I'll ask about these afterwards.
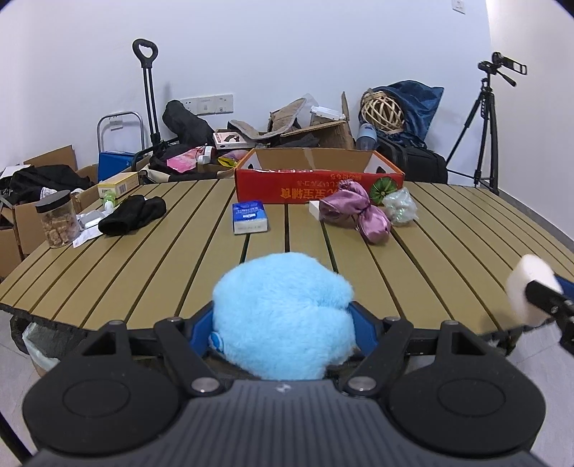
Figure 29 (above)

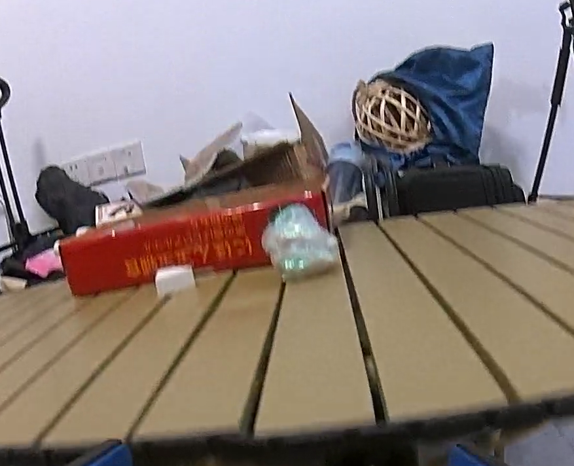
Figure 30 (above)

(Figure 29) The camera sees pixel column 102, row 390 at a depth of 47 mm.
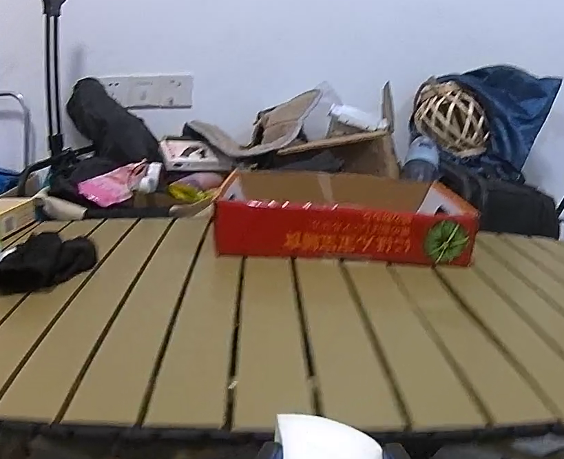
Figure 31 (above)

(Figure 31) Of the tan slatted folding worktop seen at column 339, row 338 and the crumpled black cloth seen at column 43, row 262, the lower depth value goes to the tan slatted folding worktop.
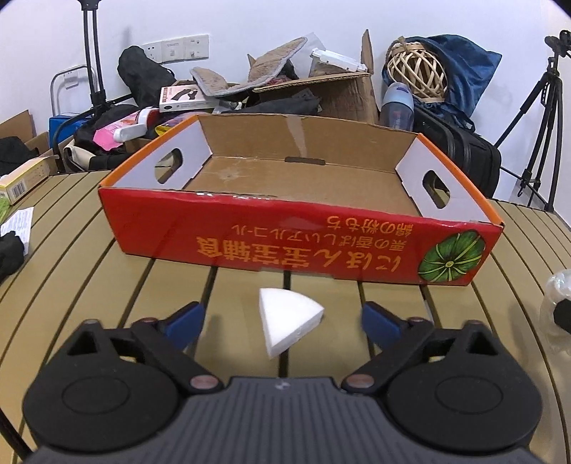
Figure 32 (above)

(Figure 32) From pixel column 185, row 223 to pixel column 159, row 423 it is 160 mm.
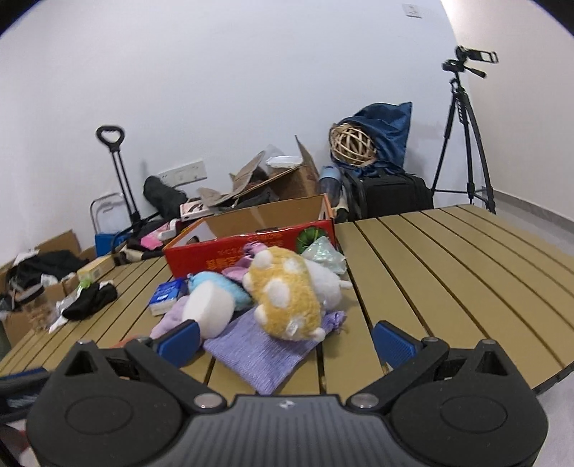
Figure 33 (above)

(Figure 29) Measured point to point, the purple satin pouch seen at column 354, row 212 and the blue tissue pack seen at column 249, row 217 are 164 mm apart.
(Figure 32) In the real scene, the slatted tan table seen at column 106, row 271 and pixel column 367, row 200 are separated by 295 mm, point to point.
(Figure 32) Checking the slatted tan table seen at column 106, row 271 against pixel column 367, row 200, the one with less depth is the slatted tan table seen at column 106, row 271.
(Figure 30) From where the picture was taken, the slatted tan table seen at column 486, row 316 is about 283 mm away.
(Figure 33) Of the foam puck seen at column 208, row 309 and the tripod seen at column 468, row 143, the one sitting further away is the tripod.
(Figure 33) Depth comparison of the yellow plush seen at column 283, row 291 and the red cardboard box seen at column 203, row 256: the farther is the red cardboard box.
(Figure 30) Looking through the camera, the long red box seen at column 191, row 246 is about 544 mm away.
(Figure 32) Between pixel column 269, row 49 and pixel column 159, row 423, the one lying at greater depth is pixel column 269, row 49.
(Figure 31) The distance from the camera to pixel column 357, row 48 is 1334 mm.
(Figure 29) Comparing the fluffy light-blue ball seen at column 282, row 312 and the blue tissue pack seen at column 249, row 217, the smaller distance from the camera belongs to the fluffy light-blue ball.
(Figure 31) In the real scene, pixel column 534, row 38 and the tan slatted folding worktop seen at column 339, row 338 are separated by 1309 mm, point to point.
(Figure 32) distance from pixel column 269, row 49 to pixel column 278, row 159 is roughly 604 mm
